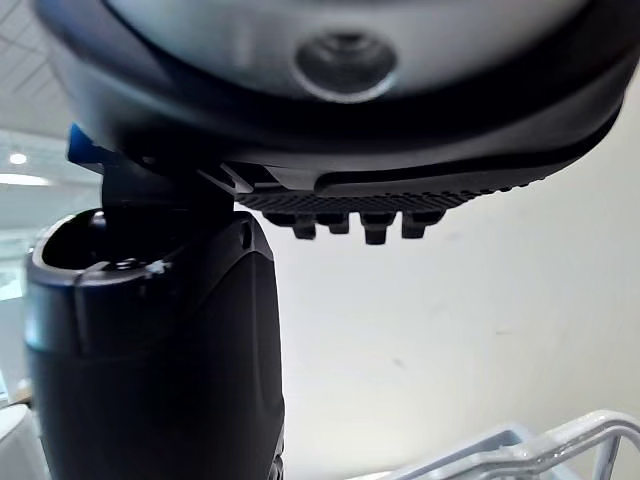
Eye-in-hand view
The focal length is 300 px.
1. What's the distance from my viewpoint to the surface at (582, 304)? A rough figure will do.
0.43 metres
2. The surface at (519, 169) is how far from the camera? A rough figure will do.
0.06 metres
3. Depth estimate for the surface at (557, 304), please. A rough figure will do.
0.44 metres
